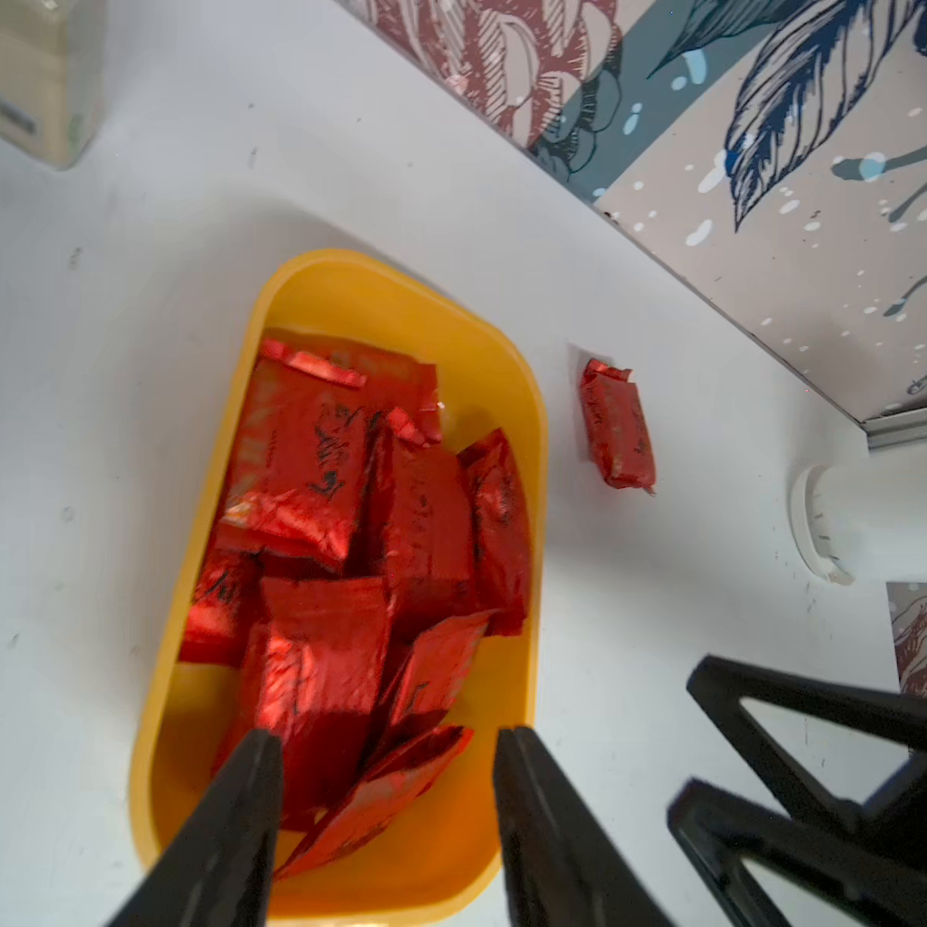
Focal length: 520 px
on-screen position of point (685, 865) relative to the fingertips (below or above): below
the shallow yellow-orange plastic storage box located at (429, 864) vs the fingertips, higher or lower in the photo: lower
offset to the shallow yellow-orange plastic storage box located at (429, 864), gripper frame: 2cm right, 16cm down, 6cm forward
